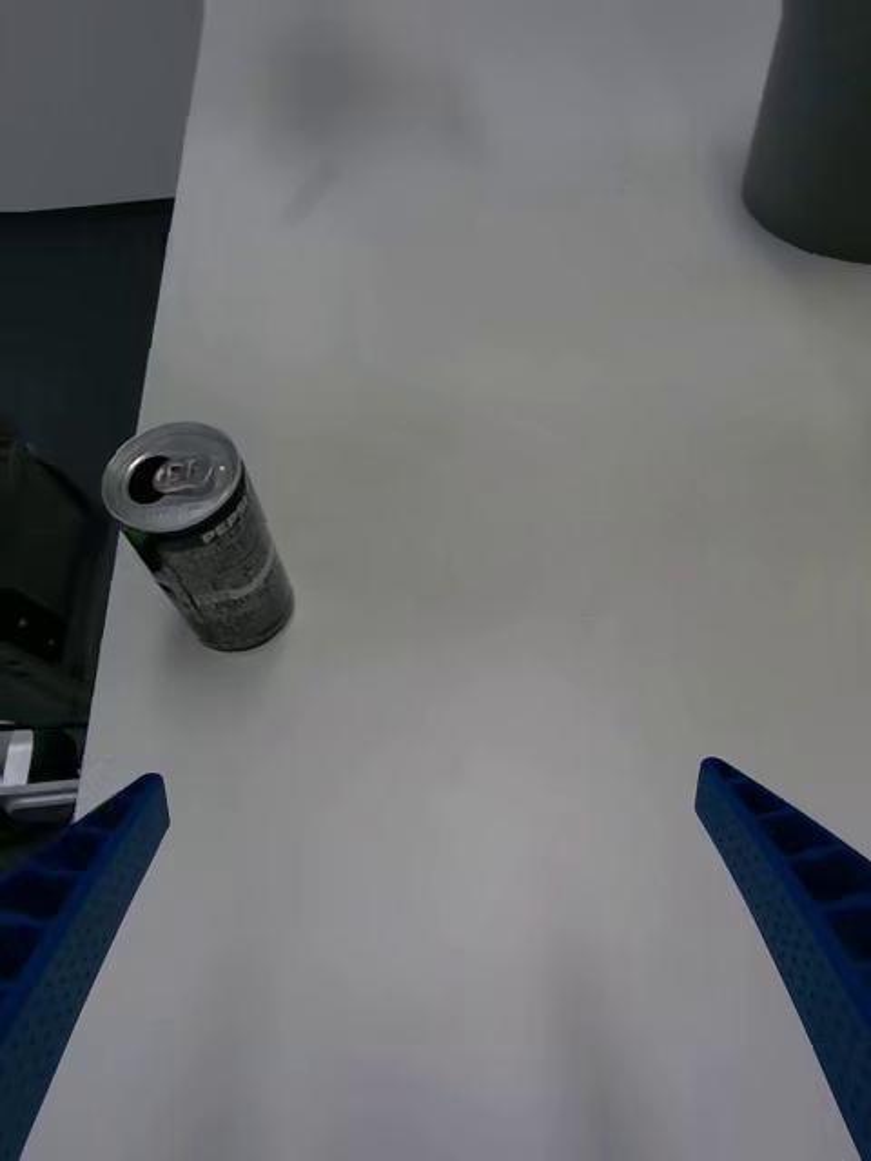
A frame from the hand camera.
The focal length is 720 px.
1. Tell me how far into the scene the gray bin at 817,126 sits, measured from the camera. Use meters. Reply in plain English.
The gray bin at 817,126 appears at a camera distance of 0.436m.
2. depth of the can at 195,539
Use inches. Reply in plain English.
From where the picture was taken, the can at 195,539 is about 10.2in away.
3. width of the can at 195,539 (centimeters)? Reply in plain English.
The estimated width of the can at 195,539 is 4.9cm.
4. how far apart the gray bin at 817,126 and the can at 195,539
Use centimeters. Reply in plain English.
The gray bin at 817,126 and the can at 195,539 are 45.8cm apart.
